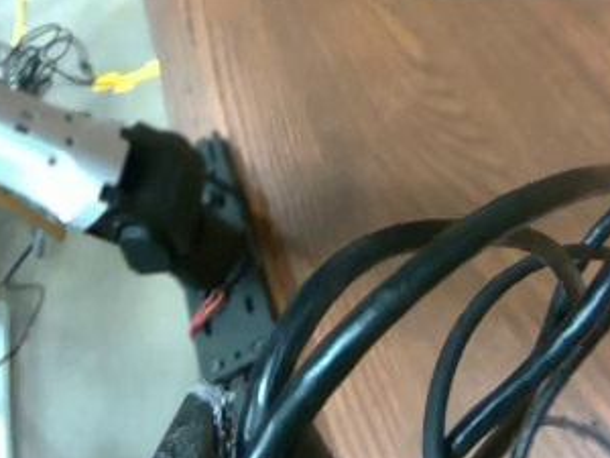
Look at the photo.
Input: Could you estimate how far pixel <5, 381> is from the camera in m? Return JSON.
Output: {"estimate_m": 2.00}
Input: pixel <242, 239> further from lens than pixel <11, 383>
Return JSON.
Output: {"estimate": false}
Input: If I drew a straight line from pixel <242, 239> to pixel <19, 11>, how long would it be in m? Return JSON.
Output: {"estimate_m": 3.38}
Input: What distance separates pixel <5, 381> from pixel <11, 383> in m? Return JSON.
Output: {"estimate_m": 0.02}
